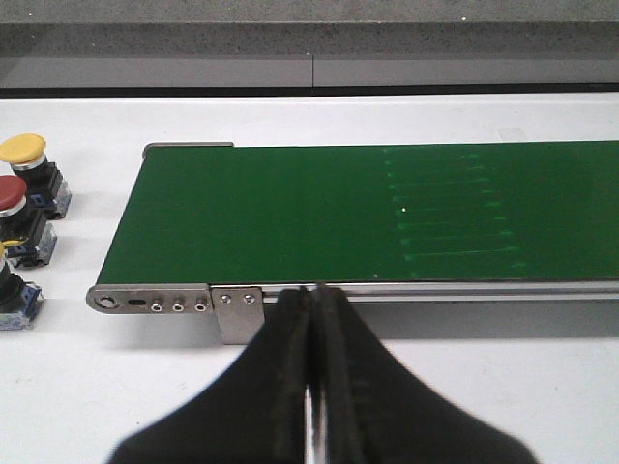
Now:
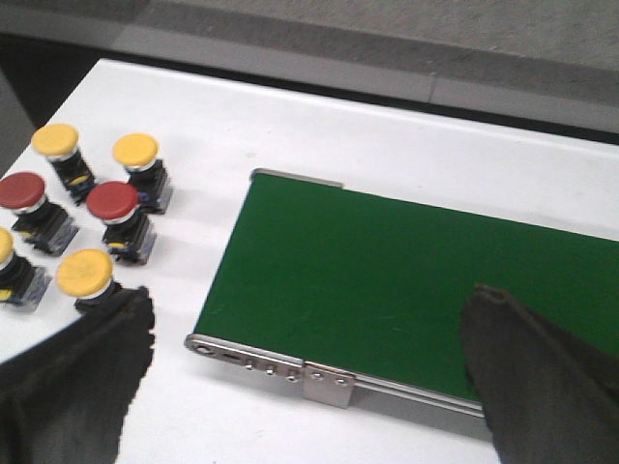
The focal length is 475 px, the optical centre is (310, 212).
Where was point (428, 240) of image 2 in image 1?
[318, 172]
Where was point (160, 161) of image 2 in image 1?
[51, 163]
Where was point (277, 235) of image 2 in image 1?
[173, 193]
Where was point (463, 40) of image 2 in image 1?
[326, 18]
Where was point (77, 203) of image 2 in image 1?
out of view
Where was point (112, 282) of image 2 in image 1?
[6, 266]
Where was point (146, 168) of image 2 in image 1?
[35, 165]
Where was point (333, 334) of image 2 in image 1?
[236, 261]
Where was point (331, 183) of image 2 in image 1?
[221, 143]
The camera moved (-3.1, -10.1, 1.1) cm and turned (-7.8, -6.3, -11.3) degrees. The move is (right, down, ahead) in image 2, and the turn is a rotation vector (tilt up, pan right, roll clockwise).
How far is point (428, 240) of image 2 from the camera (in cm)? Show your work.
Match in image 1: (318, 172)
Lens distortion: small
Without the rotation = (318, 172) rotated by (7.8, 6.3, 11.3) degrees = (385, 113)
Parallax in y = 113 - 240 = -127 px
Pixels from centre = 113 - 212 = -99 px
Depth = (focal length * move down - pixels from centre * move ahead) / parallax = (475 * (-10.1) - (-99) * 1.1) / (-127) = (-4797.5 - (-108.9)) / (-127) = -4688.6 / (-127) = 36.9 cm
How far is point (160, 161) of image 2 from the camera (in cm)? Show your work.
Match in image 1: (51, 163)
Lens distortion: small
Without the rotation = (51, 163) rotated by (7.8, 6.3, 11.3) degrees = (129, 57)
Parallax in y = 57 - 161 = -104 px
Pixels from centre = 57 - 212 = -155 px
Depth = (focal length * move down - pixels from centre * move ahead) / parallax = (475 * (-10.1) - (-155) * 1.1) / (-104) = (-4797.5 - (-170.5)) / (-104) = -4627 / (-104) = 44.5 cm
